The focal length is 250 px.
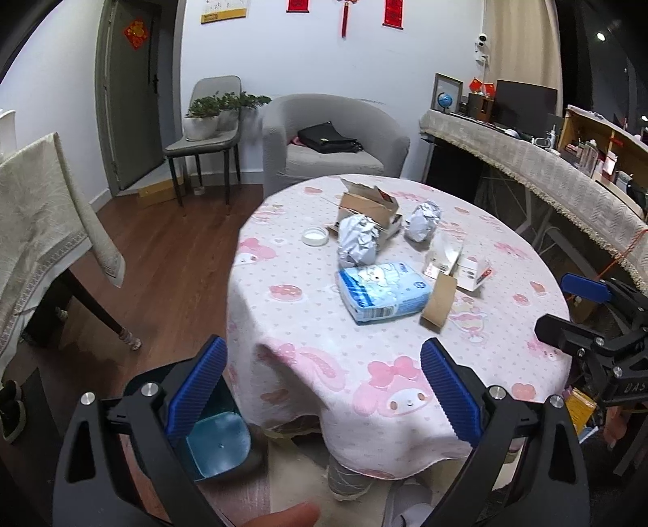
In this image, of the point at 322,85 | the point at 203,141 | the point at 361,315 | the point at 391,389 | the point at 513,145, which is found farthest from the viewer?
the point at 322,85

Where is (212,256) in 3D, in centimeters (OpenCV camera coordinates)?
(-49.9, -5.8, 106.0)

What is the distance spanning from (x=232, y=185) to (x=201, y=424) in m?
1.595

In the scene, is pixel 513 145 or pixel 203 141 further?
pixel 203 141

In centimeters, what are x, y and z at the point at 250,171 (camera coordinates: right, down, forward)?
(-51.1, -69.9, 165.0)

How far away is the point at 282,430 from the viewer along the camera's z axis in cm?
29.9

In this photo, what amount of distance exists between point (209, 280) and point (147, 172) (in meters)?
2.062

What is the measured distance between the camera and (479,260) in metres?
0.289

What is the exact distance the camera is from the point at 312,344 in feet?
0.602

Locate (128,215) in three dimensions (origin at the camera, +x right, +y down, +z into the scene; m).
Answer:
(-1.369, -0.381, 1.346)

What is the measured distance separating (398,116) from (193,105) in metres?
1.322

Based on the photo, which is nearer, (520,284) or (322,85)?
(520,284)

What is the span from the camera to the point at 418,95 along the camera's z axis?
1.338 metres

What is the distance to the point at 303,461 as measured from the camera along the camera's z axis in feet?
1.585

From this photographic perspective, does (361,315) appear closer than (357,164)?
Yes

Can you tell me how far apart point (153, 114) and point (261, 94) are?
1582mm

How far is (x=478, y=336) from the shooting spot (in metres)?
0.195

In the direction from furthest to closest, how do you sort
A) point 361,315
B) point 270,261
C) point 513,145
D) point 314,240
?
point 513,145 → point 314,240 → point 270,261 → point 361,315

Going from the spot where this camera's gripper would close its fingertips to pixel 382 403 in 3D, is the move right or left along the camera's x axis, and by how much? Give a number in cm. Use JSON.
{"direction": "right", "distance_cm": 4.1}

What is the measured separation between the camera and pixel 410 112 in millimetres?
1428

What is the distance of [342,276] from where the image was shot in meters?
0.221

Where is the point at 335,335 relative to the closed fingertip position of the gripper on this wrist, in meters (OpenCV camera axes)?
(0.011, 0.018, 0.061)

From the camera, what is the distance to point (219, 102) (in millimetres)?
1055

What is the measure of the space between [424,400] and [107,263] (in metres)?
0.676

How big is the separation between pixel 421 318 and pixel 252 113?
1690 millimetres

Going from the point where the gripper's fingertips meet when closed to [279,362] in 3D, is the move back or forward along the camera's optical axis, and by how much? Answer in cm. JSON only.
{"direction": "forward", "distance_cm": 5.3}

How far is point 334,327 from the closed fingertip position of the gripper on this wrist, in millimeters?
69
